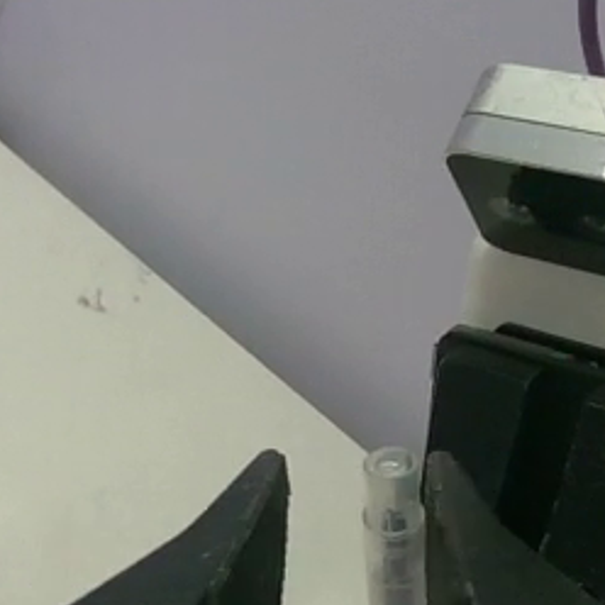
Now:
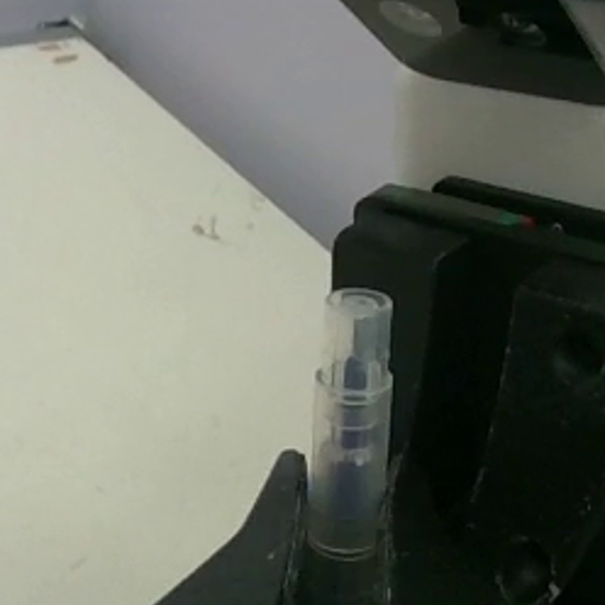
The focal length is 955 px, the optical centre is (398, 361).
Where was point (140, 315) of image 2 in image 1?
[23, 385]
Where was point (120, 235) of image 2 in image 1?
[3, 305]
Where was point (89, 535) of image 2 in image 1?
out of view
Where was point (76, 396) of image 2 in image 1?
out of view
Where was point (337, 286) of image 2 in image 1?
moved
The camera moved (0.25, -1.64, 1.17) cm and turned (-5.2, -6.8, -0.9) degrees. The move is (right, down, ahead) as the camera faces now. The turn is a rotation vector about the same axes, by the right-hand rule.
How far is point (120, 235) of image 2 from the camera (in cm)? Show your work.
Match in image 1: (3, 305)
Lens distortion: small
Without the rotation = (3, 305) rotated by (5.2, 6.8, 0.9) degrees = (129, 216)
Disparity in y = 216 - 235 = -19 px
Pixels from centre = 216 - 361 = -145 px
Depth = (focal length × move down - pixels from centre × move ahead) / disparity = (955 × (-1.64) - (-145) × 1.17) / (-19) = (-1566.2 - (-169.65)) / (-19) = -1396.55 / (-19) = 73.5 cm
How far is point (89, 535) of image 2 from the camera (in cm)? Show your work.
Match in image 1: out of view, so can't triangulate
Depth ≈ 54.1 cm
